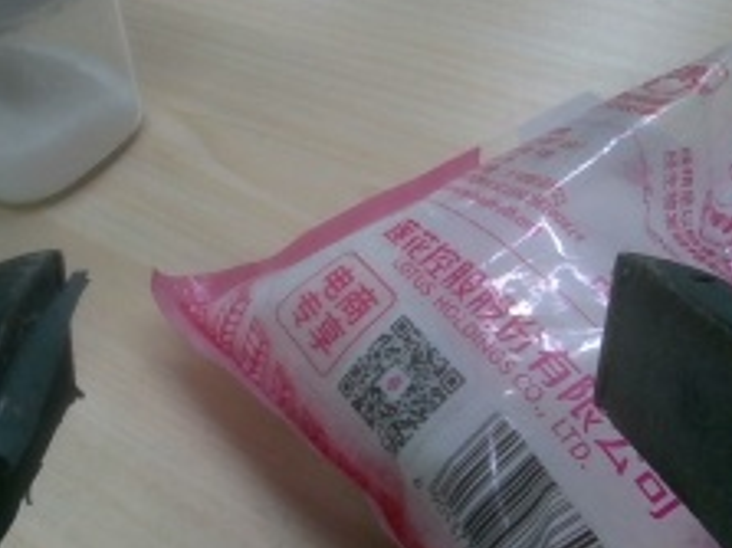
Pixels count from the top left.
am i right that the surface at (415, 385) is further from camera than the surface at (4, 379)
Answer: Yes.
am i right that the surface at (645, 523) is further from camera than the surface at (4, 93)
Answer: No.
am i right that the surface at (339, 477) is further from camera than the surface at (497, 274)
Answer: Yes.
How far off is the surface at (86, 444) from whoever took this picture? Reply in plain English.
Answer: From the look of it, the surface at (86, 444) is 17.8 centimetres from the camera.
